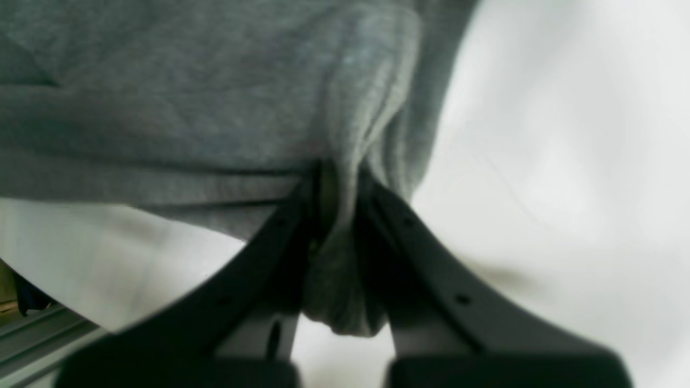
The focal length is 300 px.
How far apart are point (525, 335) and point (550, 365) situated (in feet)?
0.040

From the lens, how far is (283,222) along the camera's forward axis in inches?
3.34

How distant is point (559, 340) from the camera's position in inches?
1.94

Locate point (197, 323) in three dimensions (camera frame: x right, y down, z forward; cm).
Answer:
(-2.6, 2.2, 5.1)

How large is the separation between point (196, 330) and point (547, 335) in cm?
6.0

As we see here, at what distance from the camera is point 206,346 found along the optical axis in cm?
4.6

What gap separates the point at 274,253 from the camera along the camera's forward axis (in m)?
0.071

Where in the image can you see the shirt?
(188, 108)

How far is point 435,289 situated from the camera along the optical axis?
59 millimetres

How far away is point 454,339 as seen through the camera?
0.052m

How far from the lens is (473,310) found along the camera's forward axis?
0.055 meters

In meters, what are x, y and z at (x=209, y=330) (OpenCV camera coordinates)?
(-0.023, 0.023, 0.049)

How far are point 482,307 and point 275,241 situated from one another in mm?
49

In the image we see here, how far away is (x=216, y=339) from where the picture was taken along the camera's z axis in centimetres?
4.8
